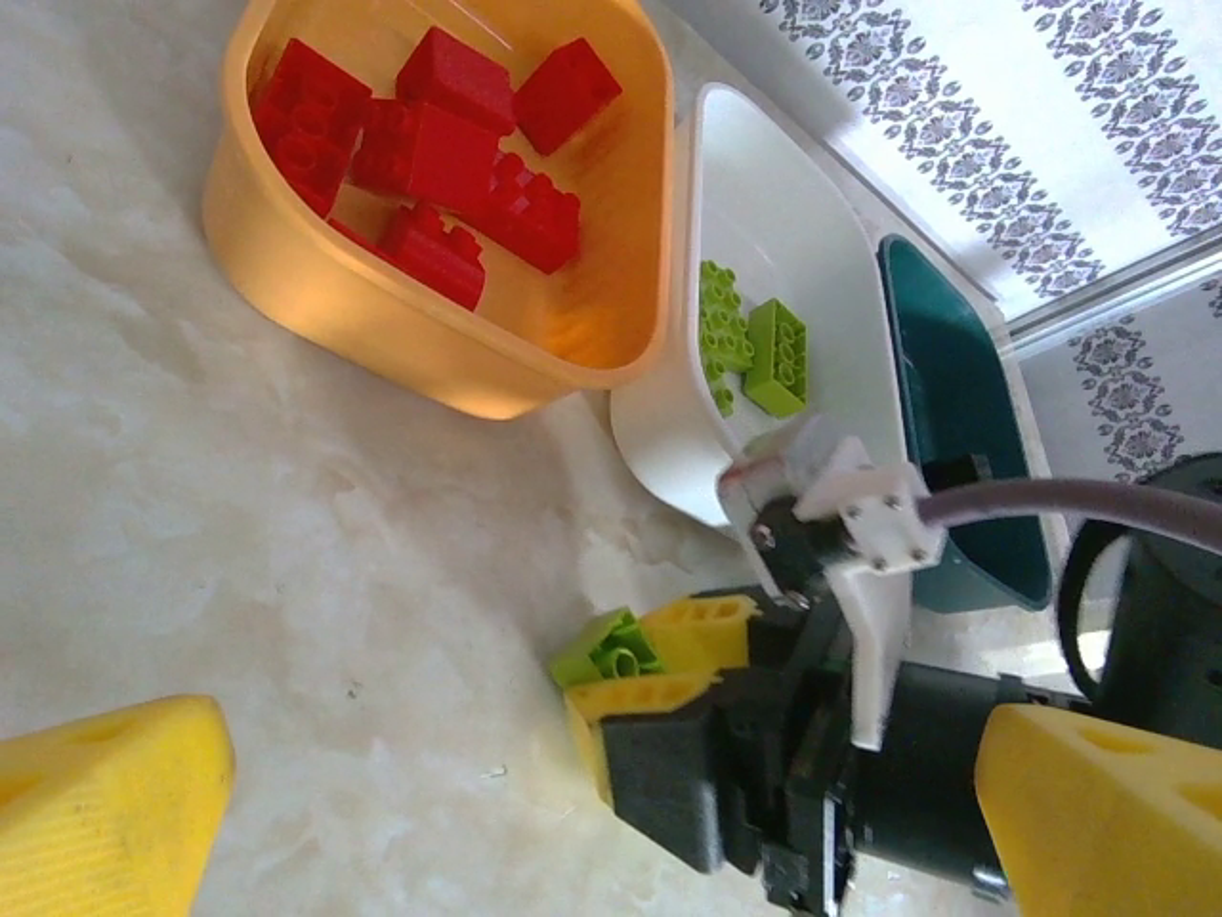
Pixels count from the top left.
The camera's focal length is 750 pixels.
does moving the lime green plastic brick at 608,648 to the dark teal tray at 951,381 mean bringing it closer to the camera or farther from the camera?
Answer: farther
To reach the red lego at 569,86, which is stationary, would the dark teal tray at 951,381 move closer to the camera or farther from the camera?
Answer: closer
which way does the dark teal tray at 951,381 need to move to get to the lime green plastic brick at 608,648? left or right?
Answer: left
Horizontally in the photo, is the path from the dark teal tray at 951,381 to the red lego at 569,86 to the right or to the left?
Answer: left
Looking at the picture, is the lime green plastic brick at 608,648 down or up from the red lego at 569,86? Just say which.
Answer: down
